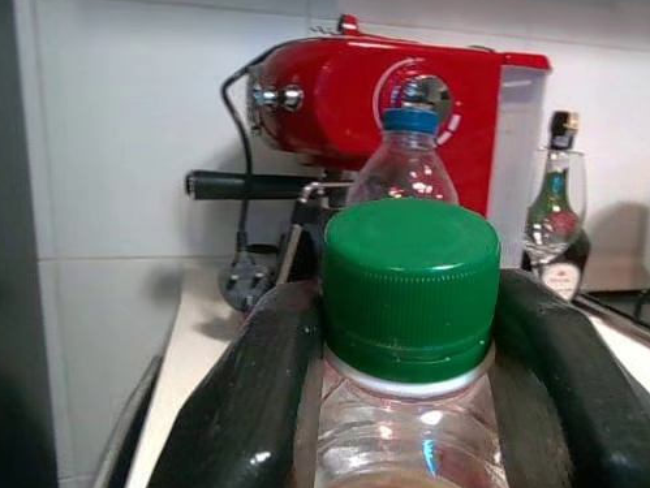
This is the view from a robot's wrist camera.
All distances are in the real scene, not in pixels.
The spot at <237, 186> and the spot at <91, 306> sit about 24.8 centimetres from each other.
In this image, the depth of the spot at <67, 50> is roughly 57.6 centimetres.
Looking at the spot at <450, 82> and the spot at <367, 244>, what sits nearer the lens is the spot at <367, 244>.
The distance between the camera and the spot at <237, 186> comes out to 50.2 centimetres.
